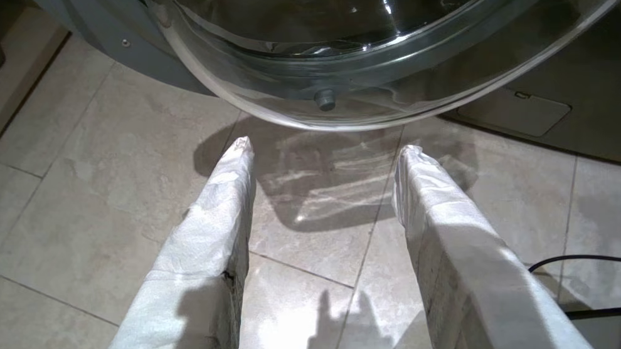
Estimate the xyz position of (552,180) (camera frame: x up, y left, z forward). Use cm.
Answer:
(-1.2, -45.8, 79.5)

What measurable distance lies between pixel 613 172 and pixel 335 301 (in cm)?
58.1

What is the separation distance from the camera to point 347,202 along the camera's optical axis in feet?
2.56

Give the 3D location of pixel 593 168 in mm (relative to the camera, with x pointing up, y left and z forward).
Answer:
(10, -537, 803)

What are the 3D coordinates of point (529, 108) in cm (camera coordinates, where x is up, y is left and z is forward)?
(11.4, -37.6, 72.6)

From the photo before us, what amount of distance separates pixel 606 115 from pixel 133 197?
2.780 feet

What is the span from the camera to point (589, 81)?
634 millimetres

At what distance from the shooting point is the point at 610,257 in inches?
29.00

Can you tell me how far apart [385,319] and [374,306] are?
1.10 inches

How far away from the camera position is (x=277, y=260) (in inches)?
29.14

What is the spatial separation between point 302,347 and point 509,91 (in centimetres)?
55.1

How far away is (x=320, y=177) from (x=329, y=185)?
23 millimetres

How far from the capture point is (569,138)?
2.497 feet

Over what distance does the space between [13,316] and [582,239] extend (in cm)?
104.0

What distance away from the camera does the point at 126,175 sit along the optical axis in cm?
80.8

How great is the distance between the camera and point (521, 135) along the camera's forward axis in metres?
0.80

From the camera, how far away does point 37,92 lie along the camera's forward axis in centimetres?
89.2

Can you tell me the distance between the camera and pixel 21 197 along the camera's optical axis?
0.80 meters
